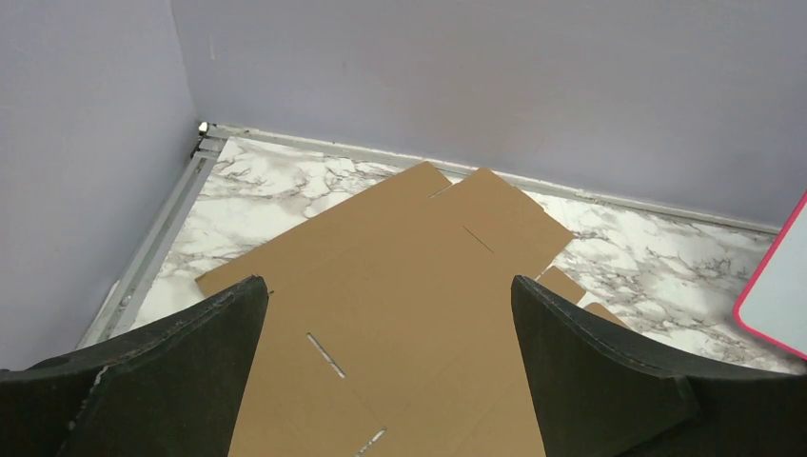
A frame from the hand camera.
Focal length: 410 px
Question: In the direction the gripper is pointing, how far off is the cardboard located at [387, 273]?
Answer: Roughly 20.2 centimeters.

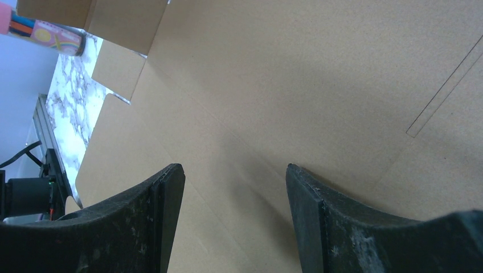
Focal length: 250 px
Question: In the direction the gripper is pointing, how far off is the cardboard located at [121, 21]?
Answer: Roughly 17.7 centimeters.

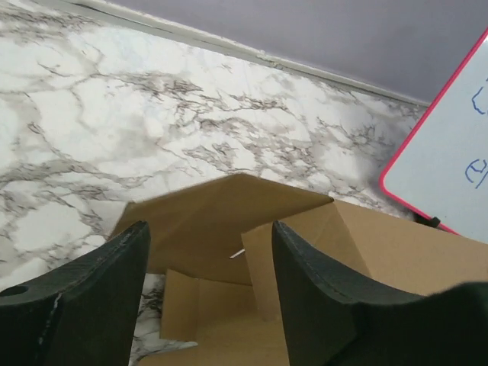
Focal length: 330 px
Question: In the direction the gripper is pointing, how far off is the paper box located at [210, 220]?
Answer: Roughly 3.4 centimeters.

